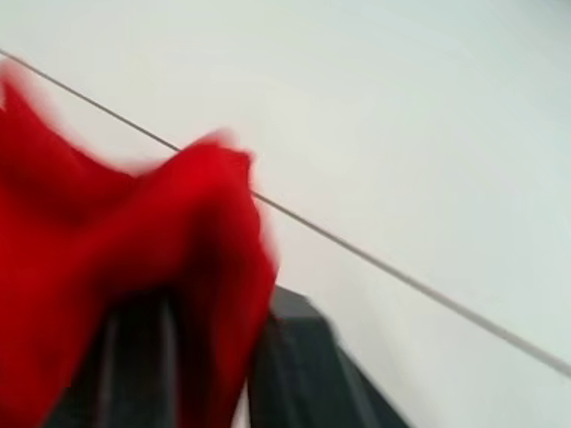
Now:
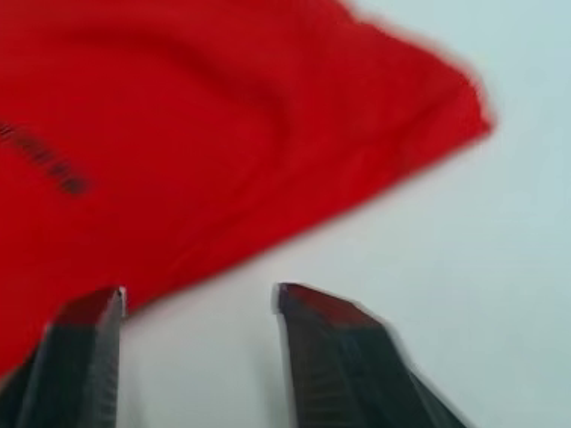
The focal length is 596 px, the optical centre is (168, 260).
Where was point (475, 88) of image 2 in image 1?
moved
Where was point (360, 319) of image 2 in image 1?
on the gripper
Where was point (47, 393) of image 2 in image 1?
on the gripper
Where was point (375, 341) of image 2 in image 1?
on the gripper
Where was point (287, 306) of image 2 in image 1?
on the gripper
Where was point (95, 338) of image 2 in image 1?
on the gripper
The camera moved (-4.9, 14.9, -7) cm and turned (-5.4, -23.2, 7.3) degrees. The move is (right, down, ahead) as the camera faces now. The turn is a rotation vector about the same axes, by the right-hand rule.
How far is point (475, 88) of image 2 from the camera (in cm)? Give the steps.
Same point in image 1: it moved, so can't triangulate
Depth ≈ 14.1 cm
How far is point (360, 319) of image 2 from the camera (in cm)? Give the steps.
Same point in image 1: it moves with the camera, so can't triangulate
Depth ≈ 7.8 cm
